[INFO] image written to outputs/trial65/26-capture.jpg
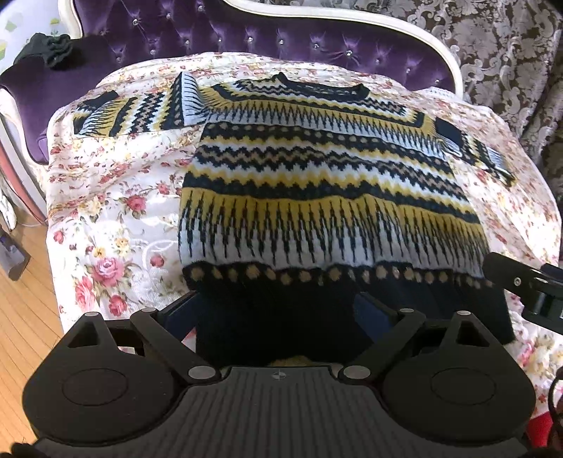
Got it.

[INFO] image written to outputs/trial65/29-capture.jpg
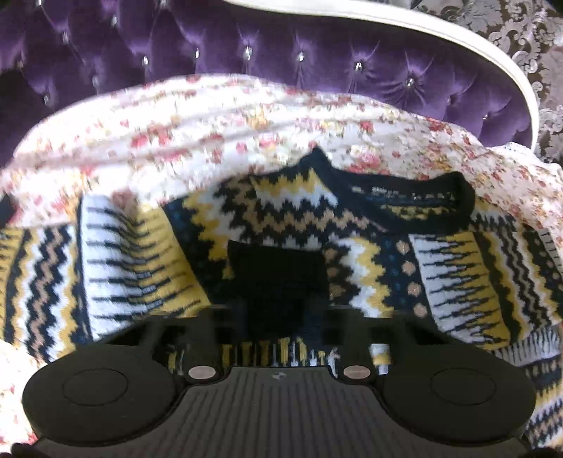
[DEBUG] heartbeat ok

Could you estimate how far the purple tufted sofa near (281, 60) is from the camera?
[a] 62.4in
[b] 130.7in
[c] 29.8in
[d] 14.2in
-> d
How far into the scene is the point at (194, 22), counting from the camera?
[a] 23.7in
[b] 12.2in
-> b
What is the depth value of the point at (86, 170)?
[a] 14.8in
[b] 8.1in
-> b
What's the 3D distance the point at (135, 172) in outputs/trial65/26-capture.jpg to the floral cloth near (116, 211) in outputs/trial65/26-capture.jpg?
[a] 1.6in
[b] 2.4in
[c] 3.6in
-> b
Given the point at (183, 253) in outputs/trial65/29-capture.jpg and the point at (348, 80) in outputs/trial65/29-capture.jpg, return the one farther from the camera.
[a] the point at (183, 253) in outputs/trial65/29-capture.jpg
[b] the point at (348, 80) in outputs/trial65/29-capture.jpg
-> b
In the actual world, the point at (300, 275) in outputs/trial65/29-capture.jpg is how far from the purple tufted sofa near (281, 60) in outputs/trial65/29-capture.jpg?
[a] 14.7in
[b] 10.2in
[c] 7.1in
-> a
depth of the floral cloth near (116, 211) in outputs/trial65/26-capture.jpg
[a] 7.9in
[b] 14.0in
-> a
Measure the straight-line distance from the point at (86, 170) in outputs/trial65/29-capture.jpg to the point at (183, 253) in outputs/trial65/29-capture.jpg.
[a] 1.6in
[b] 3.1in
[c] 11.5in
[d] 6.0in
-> d
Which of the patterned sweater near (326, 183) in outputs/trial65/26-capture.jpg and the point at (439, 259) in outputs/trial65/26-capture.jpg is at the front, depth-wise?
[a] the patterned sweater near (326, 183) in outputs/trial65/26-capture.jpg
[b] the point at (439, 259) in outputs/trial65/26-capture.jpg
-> b
